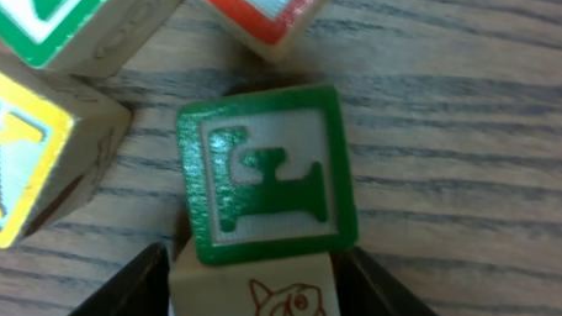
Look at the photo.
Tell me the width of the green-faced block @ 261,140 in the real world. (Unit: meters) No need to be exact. Around 0.03 m across.
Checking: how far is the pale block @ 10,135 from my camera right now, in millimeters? About 73 mm.
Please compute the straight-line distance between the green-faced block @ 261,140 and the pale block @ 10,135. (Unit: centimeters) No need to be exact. 5 cm or so.
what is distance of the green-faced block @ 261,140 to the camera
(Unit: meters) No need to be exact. 0.07 m, roughly.
